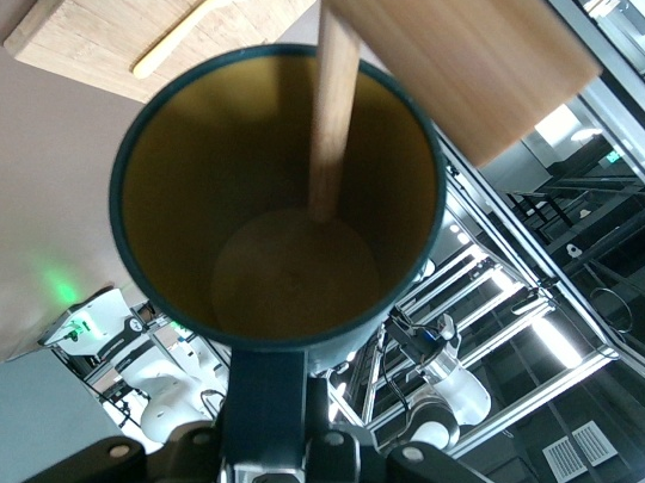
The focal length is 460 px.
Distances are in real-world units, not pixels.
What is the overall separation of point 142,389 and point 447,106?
122.3 centimetres

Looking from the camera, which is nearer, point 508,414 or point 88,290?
point 88,290

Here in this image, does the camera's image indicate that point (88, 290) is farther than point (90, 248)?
Yes

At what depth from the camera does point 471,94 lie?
0.238ft

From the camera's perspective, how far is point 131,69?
463mm

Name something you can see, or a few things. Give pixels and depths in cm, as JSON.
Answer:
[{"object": "cup", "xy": [282, 191], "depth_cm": 18.5}]

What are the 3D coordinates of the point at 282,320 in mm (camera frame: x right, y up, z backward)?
(-17, -32, -189)

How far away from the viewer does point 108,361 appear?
3.666 ft

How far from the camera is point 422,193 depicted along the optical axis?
126 mm

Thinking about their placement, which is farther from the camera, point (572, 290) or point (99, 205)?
point (572, 290)

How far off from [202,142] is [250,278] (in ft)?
0.231

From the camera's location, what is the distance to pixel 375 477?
0.110 m

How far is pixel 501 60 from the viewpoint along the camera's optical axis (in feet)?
0.226

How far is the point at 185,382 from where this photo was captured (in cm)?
114.7

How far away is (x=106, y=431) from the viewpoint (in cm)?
180.6

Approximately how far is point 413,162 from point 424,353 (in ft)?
3.166

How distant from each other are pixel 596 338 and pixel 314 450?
6.187 ft

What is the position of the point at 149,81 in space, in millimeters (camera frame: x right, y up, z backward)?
(-191, 177, -505)
